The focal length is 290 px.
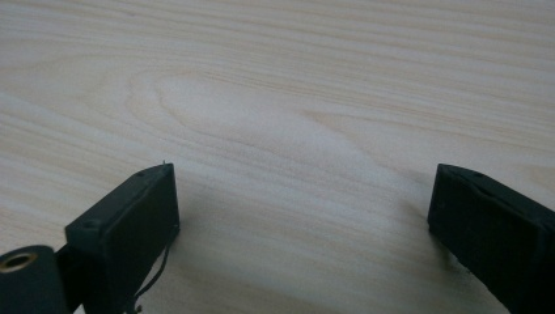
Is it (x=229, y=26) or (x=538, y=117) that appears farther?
(x=229, y=26)

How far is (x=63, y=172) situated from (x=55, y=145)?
0.046 ft

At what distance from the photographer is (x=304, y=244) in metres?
0.097

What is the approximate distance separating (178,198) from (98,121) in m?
0.053

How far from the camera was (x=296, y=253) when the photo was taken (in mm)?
95

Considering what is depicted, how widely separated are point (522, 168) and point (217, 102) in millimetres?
126

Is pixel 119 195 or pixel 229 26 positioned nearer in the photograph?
pixel 119 195

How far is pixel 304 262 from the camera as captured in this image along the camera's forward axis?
0.094m

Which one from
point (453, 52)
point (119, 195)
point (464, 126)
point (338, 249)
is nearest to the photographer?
point (119, 195)

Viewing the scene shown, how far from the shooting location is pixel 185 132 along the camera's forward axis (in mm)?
118

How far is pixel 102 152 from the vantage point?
11.4cm

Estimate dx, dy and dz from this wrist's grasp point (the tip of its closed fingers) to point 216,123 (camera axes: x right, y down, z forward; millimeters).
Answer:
(-34, -21, 8)

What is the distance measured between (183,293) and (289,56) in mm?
110

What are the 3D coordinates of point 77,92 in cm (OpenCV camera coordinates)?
(-9.1, -3.0, 12.9)

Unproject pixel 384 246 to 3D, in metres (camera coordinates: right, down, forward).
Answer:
(0.036, 0.030, 0.096)

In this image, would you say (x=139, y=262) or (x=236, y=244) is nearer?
(x=139, y=262)

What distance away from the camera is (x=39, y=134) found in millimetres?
118

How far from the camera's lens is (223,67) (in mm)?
135

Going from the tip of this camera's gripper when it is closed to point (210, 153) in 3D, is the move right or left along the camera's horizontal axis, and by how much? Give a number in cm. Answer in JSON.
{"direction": "left", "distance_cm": 3.5}

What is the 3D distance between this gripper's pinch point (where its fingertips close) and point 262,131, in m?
0.023

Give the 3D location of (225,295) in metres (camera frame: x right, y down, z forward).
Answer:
(-0.016, 0.044, 0.089)

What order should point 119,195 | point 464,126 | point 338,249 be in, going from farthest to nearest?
point 464,126 > point 338,249 > point 119,195

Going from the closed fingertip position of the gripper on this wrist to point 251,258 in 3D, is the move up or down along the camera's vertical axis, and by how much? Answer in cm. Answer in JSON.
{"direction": "down", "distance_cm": 2.7}

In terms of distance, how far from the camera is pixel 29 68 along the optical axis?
136mm

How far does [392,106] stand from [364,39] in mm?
43

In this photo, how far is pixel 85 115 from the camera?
0.123 metres

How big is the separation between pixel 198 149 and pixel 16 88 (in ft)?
0.311
